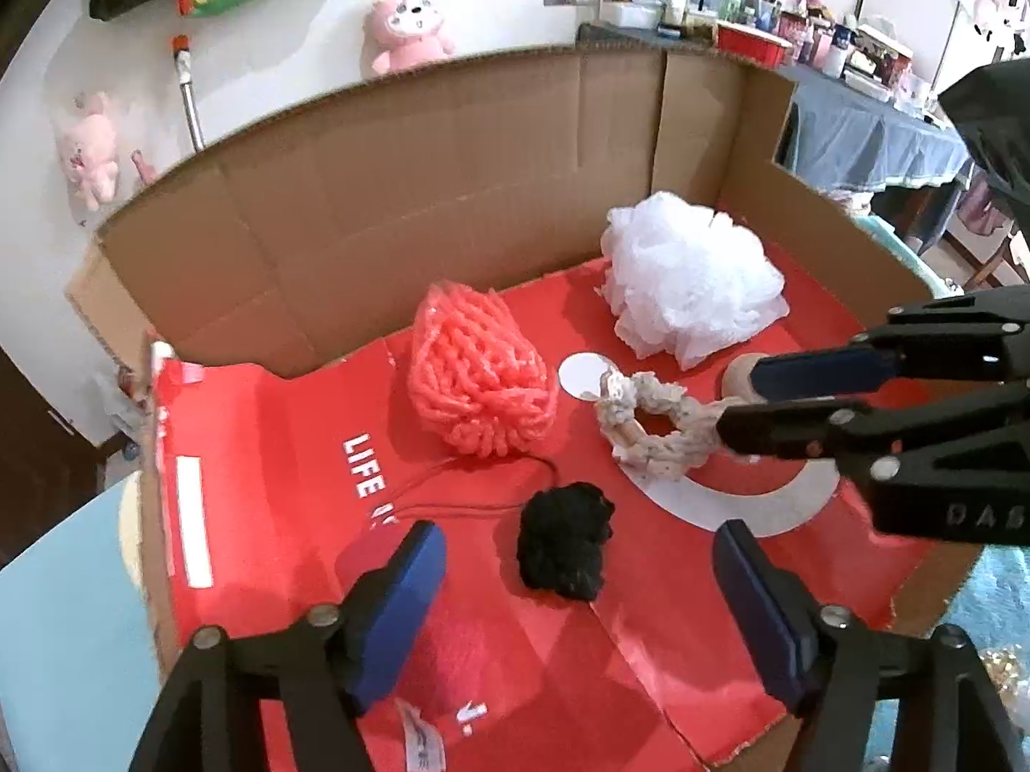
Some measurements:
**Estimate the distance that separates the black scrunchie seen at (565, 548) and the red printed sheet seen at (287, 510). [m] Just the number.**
0.123

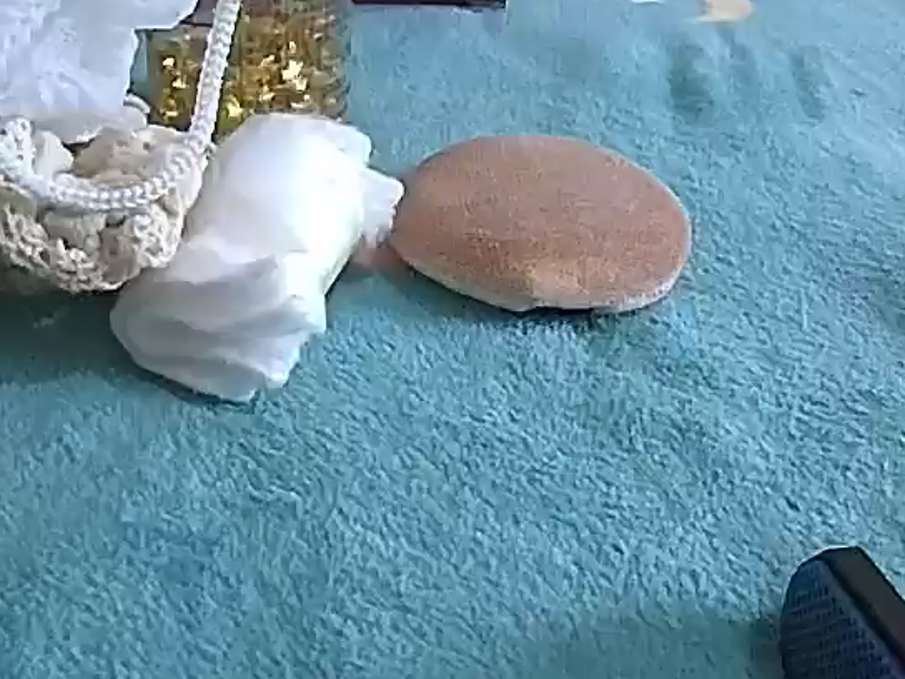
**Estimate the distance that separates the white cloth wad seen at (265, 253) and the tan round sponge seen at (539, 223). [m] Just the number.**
0.050

